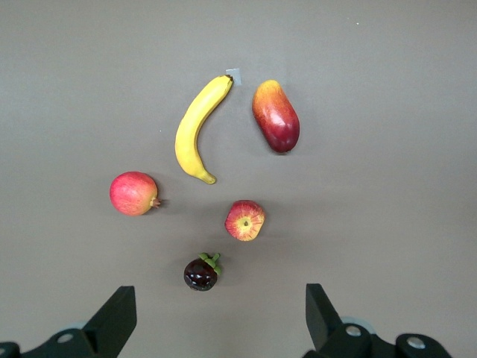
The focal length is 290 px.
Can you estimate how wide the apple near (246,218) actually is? 0.059 meters
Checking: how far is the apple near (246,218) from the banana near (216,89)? 0.219 meters
